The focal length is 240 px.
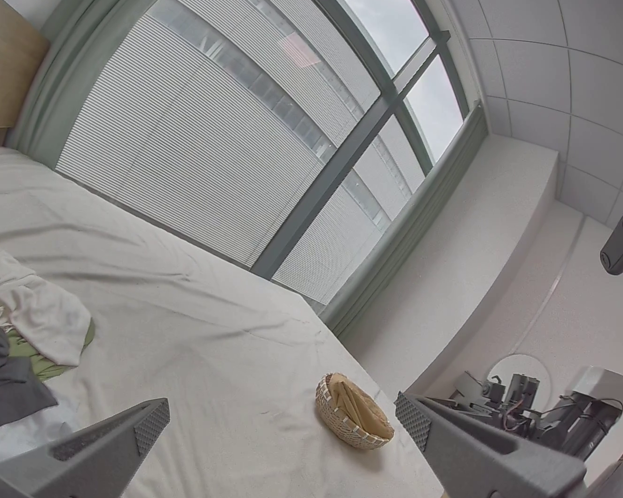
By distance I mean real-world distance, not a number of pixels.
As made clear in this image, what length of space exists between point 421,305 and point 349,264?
0.729 metres

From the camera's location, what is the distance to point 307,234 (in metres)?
1.687

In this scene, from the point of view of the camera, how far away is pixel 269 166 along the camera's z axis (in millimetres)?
1438

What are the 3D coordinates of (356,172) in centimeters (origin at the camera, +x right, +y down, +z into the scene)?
(31.9, -53.9, 170.9)

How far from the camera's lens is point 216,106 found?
1.121 metres

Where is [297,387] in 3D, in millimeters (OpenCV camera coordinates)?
(-33, 415, 663)

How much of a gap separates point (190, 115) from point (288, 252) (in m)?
1.002

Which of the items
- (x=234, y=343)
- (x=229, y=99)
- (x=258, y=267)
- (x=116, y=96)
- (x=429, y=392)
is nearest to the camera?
(x=234, y=343)

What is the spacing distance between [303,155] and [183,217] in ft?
2.746

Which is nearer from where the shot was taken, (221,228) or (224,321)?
(224,321)

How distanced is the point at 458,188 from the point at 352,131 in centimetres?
128.7

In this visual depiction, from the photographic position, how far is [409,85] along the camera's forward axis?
63.08 inches

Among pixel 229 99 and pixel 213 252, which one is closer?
pixel 229 99

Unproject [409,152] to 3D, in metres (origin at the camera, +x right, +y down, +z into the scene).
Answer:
(0.831, -0.818, 1.971)

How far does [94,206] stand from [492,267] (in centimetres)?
260.3

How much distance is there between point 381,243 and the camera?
2.016 metres

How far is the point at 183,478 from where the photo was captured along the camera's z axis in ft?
0.737

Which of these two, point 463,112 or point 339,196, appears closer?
point 339,196

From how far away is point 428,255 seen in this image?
2.142 metres

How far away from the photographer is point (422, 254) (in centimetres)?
217.8

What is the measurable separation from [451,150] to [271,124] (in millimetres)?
1685

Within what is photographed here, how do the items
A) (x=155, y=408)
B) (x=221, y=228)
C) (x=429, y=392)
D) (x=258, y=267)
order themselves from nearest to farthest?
(x=155, y=408) → (x=221, y=228) → (x=258, y=267) → (x=429, y=392)

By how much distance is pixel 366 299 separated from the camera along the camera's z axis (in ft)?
7.041
